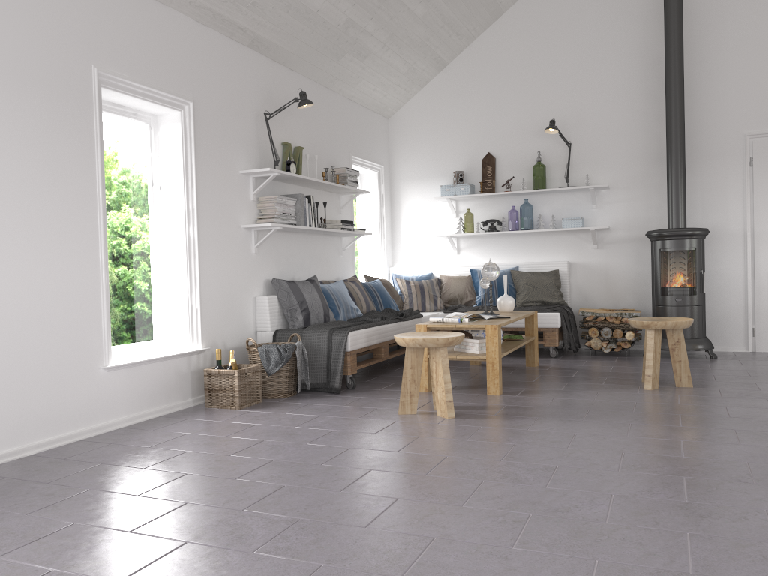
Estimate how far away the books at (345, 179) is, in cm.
642.5
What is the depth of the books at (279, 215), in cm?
535.4
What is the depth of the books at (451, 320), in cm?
491.3
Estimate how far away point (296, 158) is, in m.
5.656
